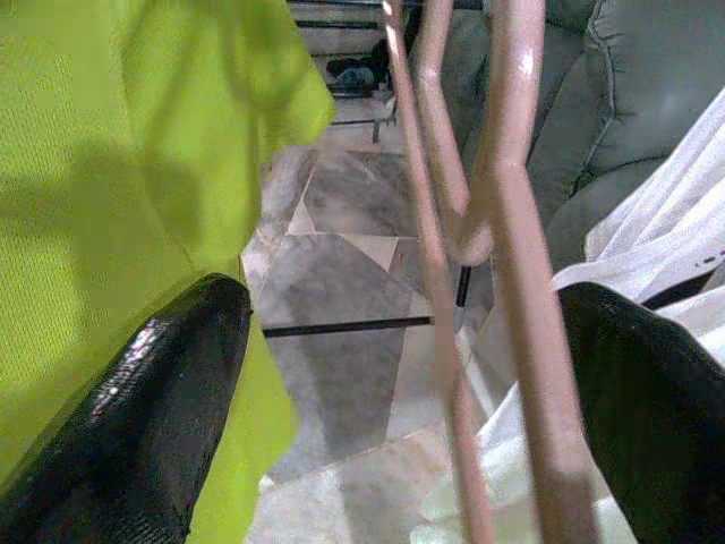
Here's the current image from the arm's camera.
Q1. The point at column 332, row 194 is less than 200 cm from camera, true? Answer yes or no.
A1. Yes.

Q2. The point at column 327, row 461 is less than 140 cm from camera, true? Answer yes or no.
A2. Yes.

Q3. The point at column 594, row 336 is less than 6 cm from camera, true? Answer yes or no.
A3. No.

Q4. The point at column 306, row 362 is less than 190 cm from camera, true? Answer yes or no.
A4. Yes.

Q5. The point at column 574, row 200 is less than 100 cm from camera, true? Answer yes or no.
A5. Yes.

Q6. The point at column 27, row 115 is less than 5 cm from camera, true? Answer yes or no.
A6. No.

